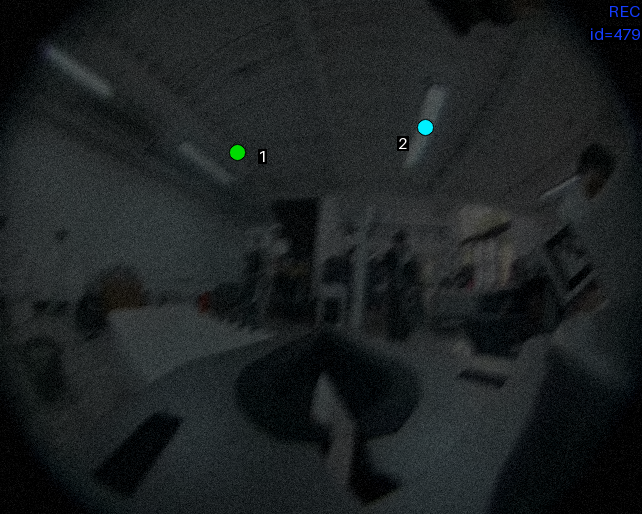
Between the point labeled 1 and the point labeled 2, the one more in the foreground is the point labeled 2.
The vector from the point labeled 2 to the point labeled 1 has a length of 11.6 ft.
